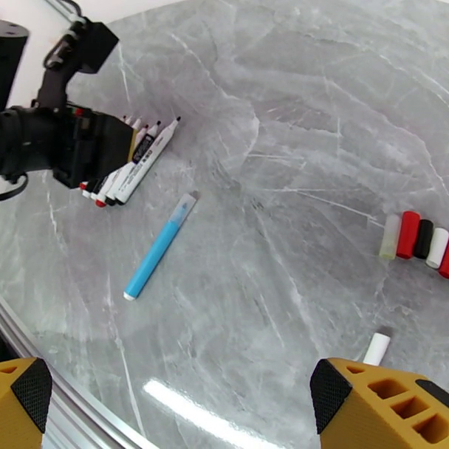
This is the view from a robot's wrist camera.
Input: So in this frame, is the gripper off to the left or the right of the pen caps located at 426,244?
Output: left
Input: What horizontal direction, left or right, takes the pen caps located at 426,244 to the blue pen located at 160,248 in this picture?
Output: left
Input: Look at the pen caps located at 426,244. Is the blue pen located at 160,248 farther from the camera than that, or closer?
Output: farther
